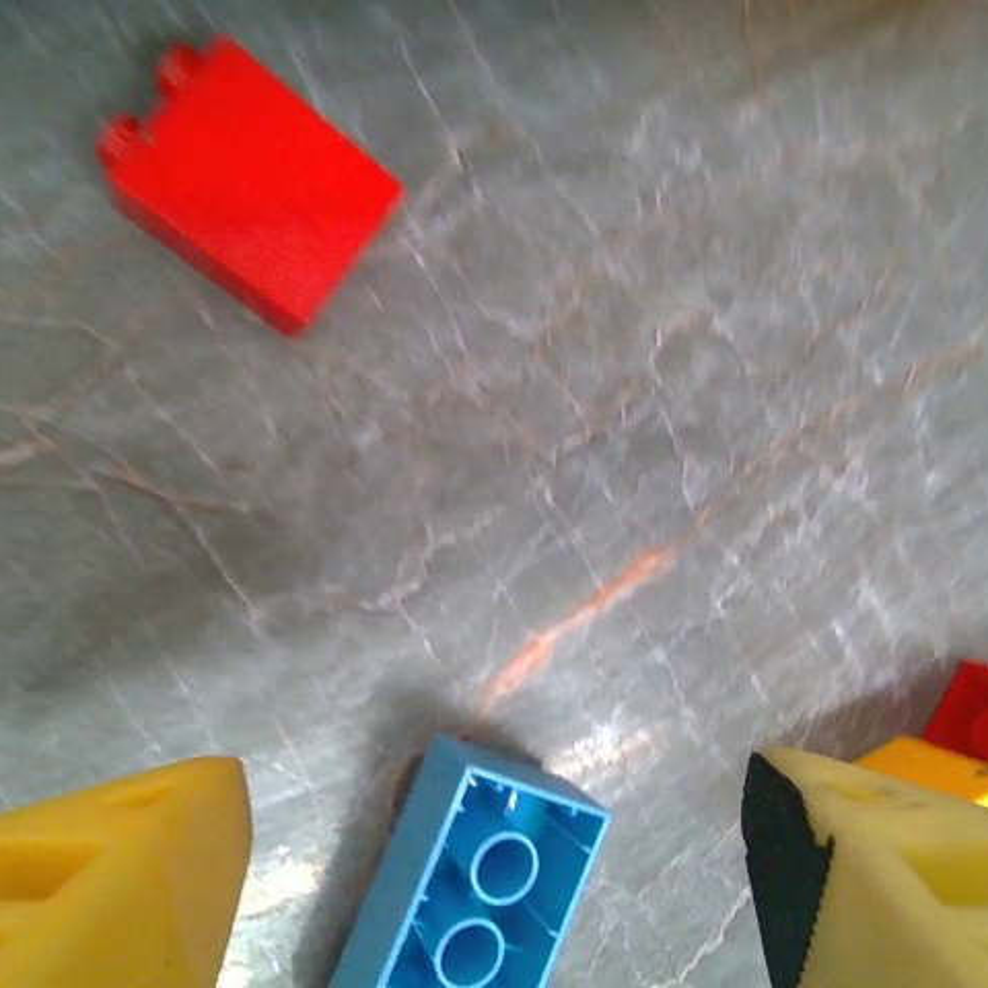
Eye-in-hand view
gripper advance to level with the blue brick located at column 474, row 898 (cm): 3.1
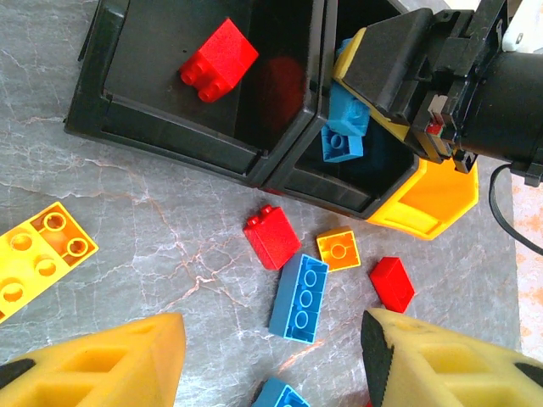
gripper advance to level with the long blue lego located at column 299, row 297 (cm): 13.0
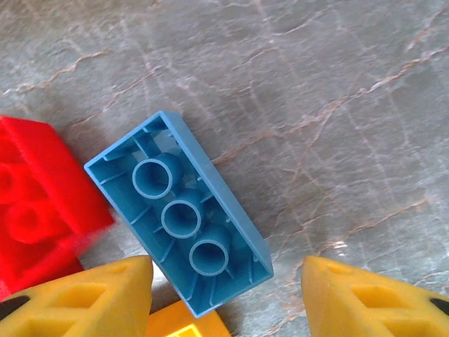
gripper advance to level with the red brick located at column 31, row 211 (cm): 1.0
